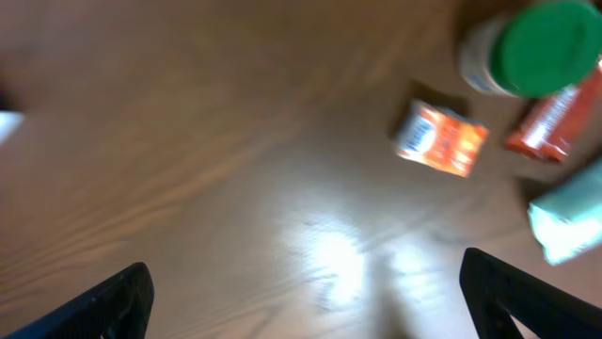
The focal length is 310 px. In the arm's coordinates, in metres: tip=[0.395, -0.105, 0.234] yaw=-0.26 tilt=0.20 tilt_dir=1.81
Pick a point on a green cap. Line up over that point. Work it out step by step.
Green cap: at (548, 43)
Where the gripper would land: (321, 143)
Error right in the picture: about 0.158 m
Error up in the picture: about 0.088 m
Picture right, in the arm's axes = (cos(yaw), sin(yaw)) = (cos(-0.26), sin(-0.26)) = (0.966, -0.257)
Picture up, in the arm's axes = (-sin(yaw), cos(yaw)) = (0.257, 0.966)
Move = error right * picture right + error up * picture up = 0.158 * (0.966, -0.257) + 0.088 * (0.257, 0.966) = (0.175, 0.044) m
Goal = tip + move = (0.395, -0.105) + (0.175, 0.044) = (0.570, -0.061) m
Length of the move = sqrt(0.175^2 + 0.044^2) = 0.180 m
Lined up before moving (within 0.02 m)? 0.180 >= 0.02, so no
